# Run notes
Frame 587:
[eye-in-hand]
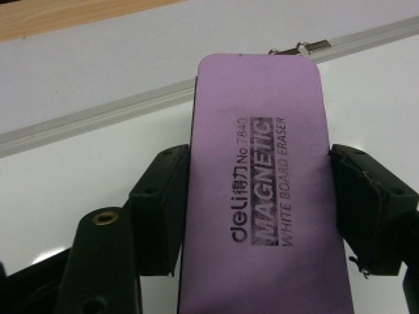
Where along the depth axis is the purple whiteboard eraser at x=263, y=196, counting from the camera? 8.4 cm
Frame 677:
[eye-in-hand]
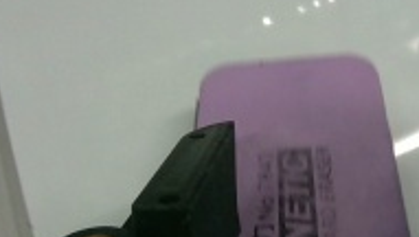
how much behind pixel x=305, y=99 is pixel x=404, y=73 3.1 cm
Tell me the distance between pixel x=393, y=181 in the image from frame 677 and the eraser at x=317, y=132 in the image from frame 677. 2.5 cm
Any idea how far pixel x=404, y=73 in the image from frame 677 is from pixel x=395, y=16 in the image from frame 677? 2.8 cm
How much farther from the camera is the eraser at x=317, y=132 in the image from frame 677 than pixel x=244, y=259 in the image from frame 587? 4.6 cm
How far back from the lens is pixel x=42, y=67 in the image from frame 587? 23.2 cm
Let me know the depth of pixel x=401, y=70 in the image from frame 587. 19.1 cm
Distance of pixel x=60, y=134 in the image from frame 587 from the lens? 18.6 cm
